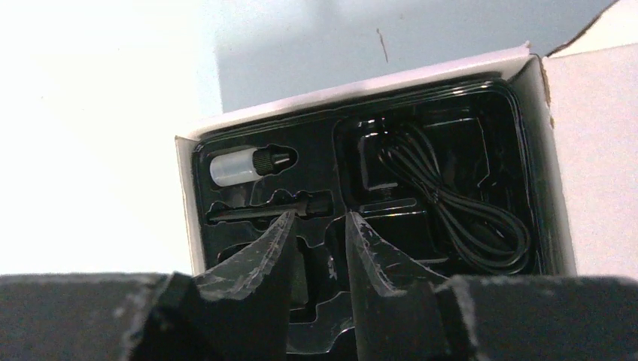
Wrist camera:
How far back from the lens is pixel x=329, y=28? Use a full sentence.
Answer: The range from the camera to pixel x=329, y=28 is 24 centimetres.
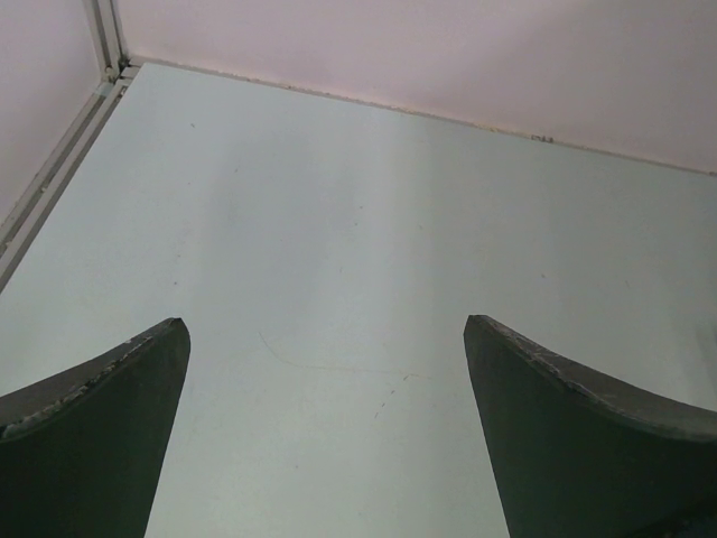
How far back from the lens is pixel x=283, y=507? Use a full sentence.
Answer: The range from the camera to pixel x=283, y=507 is 35 centimetres.
